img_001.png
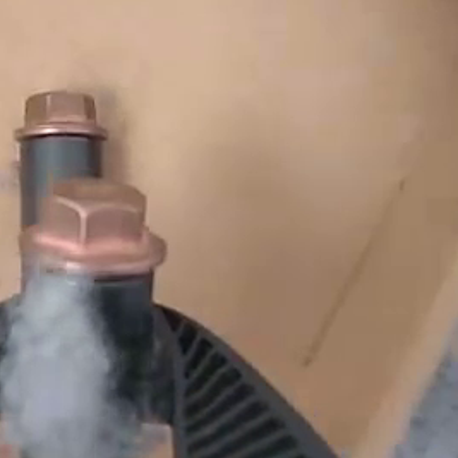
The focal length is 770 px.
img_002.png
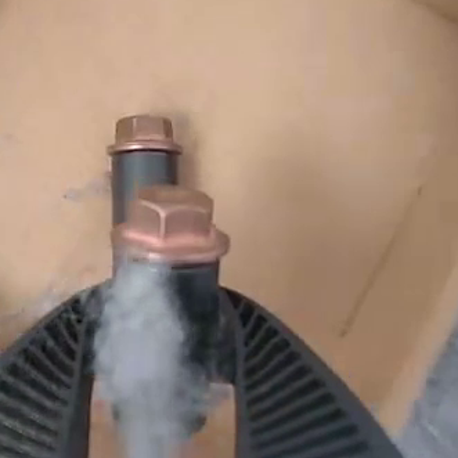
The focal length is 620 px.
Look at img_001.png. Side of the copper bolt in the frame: left.
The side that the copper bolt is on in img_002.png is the left.
